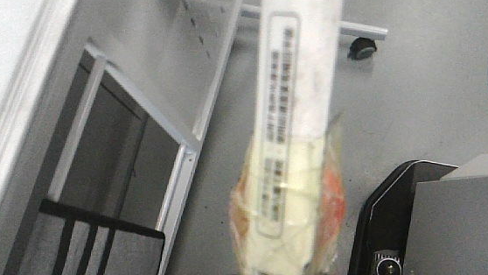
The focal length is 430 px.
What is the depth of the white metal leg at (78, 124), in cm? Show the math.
Real size ~ 13.4 cm
Edge pixels: (52, 199), (102, 56)
Size in pixels = sqrt((102 - 52)**2 + (199 - 56)**2) = 151 px
Distance = focal length * real size / size in pixels = 430 * 13.4 / 151 = 38.2 cm
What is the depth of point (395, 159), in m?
1.068
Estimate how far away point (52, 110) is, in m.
0.311
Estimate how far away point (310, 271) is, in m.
0.093
